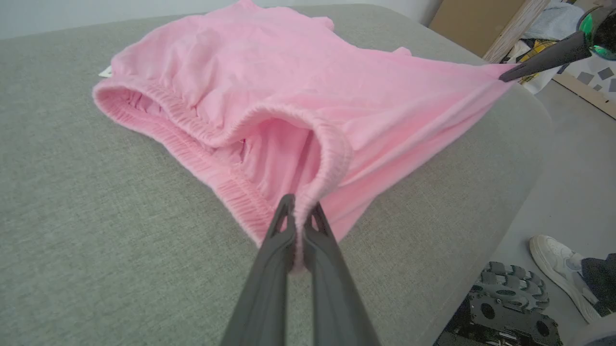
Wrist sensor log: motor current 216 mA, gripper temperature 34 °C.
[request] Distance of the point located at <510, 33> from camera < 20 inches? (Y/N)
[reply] N.
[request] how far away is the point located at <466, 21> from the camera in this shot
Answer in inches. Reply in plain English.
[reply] From the lens, the point located at <466, 21> is about 33.8 inches away.
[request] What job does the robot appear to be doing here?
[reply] It seems to be spreading out or folding a piece of cloth on a table.
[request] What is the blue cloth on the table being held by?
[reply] The cloth is pink, not blue; dark grippers hold it.
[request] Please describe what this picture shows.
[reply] A pink piece of fabric, probably a garment, lies on a grey-green table while dark grippers hold it at its near edge and at its right side, with a shoe visible on the floor below.
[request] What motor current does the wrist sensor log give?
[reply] 216 mA
